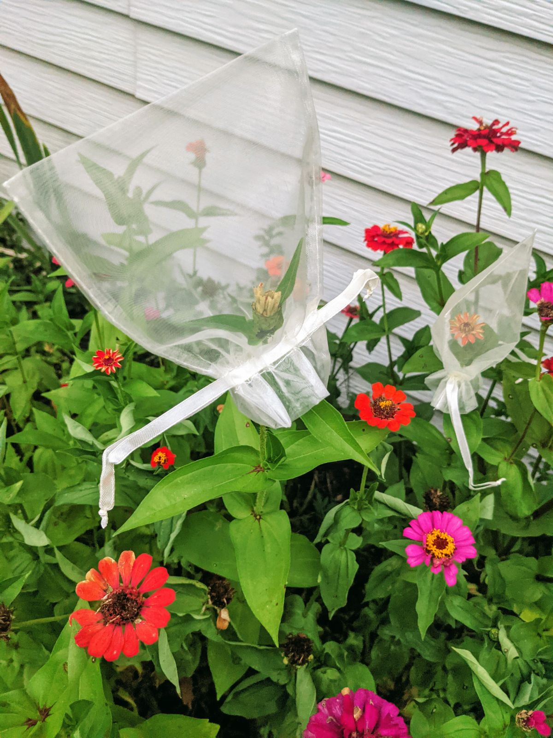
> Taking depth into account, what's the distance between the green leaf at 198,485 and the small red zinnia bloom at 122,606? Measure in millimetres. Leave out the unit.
84
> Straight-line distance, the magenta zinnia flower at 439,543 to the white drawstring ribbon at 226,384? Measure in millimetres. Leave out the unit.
185
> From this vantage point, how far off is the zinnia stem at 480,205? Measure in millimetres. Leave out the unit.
541
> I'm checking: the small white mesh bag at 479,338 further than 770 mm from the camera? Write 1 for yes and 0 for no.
0
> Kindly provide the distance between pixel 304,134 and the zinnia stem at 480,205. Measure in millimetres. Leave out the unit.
245
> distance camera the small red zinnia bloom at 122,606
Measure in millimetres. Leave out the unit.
389
